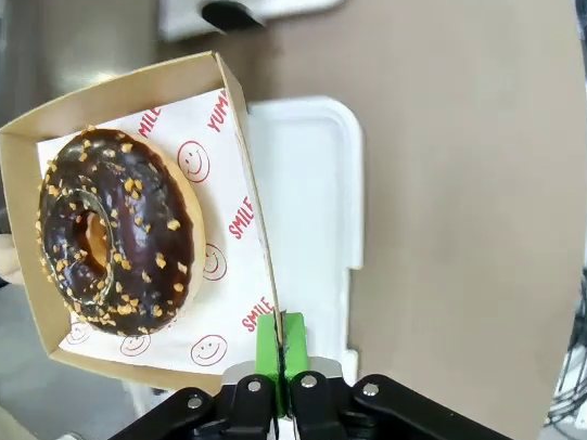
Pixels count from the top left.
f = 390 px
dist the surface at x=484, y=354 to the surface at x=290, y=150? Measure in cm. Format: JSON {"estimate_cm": 32.8}
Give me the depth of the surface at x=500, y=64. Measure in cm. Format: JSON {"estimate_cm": 35.1}
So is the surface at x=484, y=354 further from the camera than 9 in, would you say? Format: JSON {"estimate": true}
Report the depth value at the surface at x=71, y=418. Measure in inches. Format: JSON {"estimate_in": 91.9}
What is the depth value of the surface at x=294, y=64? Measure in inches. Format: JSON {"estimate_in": 17.3}
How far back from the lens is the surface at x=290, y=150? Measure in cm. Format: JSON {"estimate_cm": 44.9}
